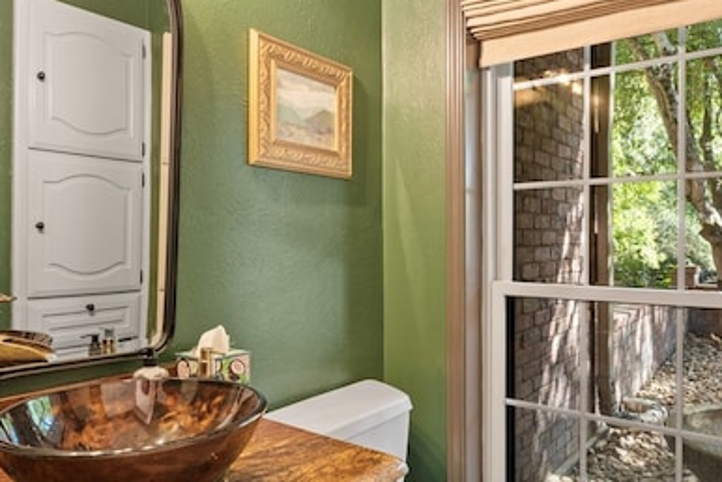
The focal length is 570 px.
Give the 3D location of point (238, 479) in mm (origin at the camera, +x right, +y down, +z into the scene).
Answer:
(-193, 380, 917)

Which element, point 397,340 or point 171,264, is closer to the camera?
point 171,264

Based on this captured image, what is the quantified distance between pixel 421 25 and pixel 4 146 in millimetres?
1333

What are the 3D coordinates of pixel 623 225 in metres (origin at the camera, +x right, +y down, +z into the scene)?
(0.80, -0.05, 1.72)

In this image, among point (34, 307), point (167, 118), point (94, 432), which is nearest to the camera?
point (94, 432)

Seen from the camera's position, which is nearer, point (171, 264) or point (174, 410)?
point (174, 410)

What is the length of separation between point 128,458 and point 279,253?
1.03 m

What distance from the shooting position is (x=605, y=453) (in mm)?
1759

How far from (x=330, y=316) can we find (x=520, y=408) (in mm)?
721

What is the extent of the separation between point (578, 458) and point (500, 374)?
0.36m

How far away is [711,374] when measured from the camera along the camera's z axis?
5.14ft

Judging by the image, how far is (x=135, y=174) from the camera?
1.32m

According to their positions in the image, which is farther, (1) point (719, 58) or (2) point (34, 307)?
(1) point (719, 58)

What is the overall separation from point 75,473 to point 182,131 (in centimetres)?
93

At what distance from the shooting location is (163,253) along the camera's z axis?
1372 millimetres

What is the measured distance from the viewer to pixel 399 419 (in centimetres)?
173

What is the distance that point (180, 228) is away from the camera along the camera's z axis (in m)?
1.44

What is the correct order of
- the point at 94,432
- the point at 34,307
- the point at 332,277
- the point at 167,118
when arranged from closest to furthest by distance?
the point at 94,432 < the point at 34,307 < the point at 167,118 < the point at 332,277

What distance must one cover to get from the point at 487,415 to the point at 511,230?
630mm

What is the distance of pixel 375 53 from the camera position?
6.62 ft

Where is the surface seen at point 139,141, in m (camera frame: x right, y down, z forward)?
(-0.50, -0.22, 1.32)

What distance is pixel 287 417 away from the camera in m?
1.52

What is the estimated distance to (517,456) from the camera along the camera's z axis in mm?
1924
